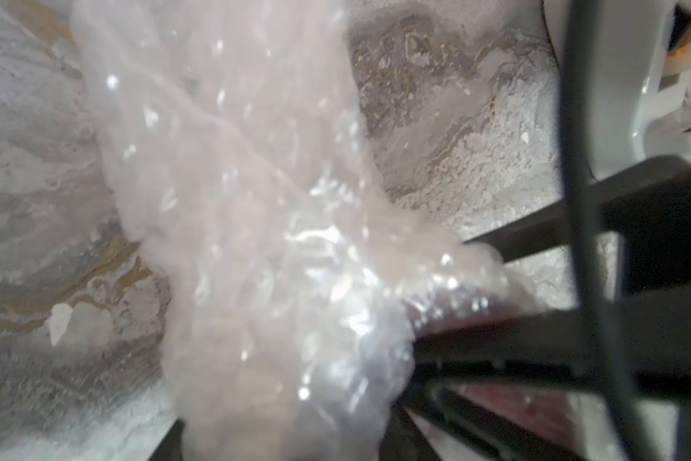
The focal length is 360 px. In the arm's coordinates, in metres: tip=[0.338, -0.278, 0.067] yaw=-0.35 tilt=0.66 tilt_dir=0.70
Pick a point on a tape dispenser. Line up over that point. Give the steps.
Tape dispenser: pixel (658, 44)
Spot straight below the gripper: (246, 356)
Gap right in the image ~ 0.194 m
Gap up in the image ~ 0.131 m
Image right, in the arm's axes = (cos(yaw), sin(yaw)) = (cos(-0.35), sin(-0.35)) = (0.939, -0.343)
Image up, in the arm's axes = (-sin(yaw), cos(yaw)) = (0.343, 0.939)
Move = gap right * image right + gap up * image up = 0.194 * (0.939, -0.343) + 0.131 * (0.343, 0.939) = (0.227, 0.056) m
Goal = tip + move = (0.338, -0.278) + (0.227, 0.056) = (0.565, -0.222) m
Length of the move = sqrt(0.227**2 + 0.056**2) = 0.234 m
Already lined up (within 0.02 m)? 0.234 >= 0.02, so no
